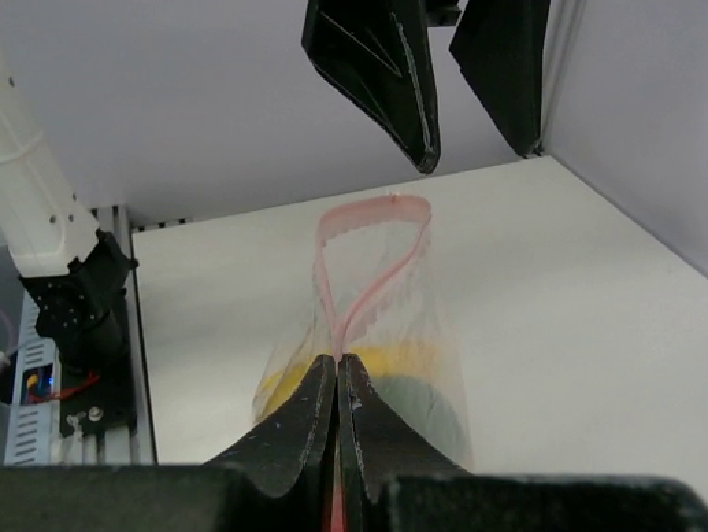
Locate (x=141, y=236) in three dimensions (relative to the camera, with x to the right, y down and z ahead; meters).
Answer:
(-0.300, -0.041, 0.756)

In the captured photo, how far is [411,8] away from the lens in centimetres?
20.4

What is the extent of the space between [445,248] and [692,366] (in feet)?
1.062

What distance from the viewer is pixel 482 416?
53.0 centimetres

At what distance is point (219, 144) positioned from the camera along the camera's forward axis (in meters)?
0.803

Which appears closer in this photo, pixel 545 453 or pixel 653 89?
pixel 545 453

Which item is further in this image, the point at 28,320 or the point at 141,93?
the point at 141,93

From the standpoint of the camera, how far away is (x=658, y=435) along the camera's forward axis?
0.515 m

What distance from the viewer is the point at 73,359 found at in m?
0.538

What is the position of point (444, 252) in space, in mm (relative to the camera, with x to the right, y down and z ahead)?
(123, -17, 736)

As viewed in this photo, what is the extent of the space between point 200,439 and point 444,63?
2.182ft

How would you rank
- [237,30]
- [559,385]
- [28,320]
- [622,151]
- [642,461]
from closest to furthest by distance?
1. [642,461]
2. [559,385]
3. [28,320]
4. [237,30]
5. [622,151]

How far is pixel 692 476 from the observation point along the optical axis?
481 millimetres

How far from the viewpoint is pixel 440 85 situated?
34.65 inches

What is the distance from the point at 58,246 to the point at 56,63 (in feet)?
1.107

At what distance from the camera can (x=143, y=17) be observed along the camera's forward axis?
2.201 feet

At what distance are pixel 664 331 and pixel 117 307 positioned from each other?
64.6cm

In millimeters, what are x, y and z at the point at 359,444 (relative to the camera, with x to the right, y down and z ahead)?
(1, 29, 86)

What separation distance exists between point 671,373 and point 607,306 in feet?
0.363

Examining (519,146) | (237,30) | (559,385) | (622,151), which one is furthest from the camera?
(622,151)

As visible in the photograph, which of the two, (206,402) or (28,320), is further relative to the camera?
(28,320)

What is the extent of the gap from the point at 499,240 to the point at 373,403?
68.8 cm

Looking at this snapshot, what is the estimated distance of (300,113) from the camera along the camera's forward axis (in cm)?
81.9
